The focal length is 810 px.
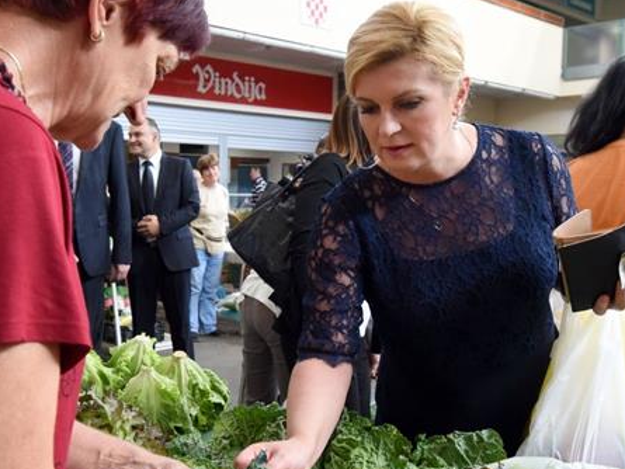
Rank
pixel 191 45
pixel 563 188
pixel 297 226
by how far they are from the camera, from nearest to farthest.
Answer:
pixel 191 45
pixel 563 188
pixel 297 226

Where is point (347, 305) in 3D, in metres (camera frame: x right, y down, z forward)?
(0.09, 0.17, 1.99)

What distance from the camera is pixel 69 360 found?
84 centimetres

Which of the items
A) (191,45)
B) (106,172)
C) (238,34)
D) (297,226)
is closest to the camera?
(191,45)

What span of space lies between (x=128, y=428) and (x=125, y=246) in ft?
10.0

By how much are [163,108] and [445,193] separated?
9325 millimetres

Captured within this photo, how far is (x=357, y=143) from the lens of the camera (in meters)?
3.47

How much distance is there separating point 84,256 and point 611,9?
65.8ft

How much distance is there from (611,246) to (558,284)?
17.9 inches

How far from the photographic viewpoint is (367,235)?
2.02m

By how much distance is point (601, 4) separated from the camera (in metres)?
21.7

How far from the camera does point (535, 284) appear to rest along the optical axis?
2.03m

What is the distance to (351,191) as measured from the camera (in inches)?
81.4

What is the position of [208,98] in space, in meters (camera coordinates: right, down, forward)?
(-1.48, -1.91, 11.61)

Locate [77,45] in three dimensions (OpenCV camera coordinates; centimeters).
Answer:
(-29, -23, 101)

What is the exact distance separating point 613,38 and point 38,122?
17340mm

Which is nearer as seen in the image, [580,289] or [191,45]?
[191,45]

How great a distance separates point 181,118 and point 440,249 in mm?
9638

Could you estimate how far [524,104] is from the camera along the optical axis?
60.8ft

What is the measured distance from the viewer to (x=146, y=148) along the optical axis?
630 cm

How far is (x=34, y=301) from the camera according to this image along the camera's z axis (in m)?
0.76

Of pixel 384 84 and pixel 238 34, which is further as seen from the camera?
pixel 238 34
